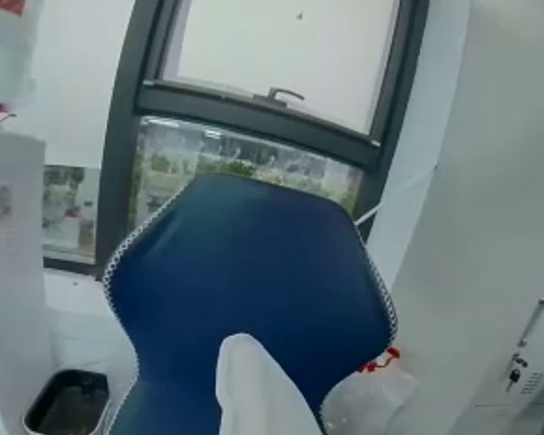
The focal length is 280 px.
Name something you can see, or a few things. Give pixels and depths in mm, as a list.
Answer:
- blue chair [242, 308]: 438 mm

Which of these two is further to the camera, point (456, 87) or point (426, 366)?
point (456, 87)

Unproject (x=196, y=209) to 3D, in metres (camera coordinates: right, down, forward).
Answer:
(-0.121, -0.016, 0.459)

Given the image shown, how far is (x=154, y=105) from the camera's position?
96.6 centimetres

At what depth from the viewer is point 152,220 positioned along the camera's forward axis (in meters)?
0.432

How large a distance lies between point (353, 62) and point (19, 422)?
5.153 feet

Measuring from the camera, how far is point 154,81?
94.7 cm

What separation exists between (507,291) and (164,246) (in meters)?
0.691

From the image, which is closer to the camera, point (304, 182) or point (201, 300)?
point (201, 300)

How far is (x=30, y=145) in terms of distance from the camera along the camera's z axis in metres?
0.515

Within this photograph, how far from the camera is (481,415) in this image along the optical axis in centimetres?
48.9

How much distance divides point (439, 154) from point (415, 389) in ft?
2.325

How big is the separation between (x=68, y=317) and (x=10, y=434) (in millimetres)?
376

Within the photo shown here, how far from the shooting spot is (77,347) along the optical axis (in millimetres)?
708

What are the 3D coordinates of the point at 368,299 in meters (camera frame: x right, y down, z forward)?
(0.165, 0.131, 0.454)

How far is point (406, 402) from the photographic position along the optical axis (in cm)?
64.3

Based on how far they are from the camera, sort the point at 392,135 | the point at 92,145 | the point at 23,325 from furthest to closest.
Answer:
the point at 392,135 > the point at 92,145 > the point at 23,325

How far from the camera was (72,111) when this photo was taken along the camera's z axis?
0.950m
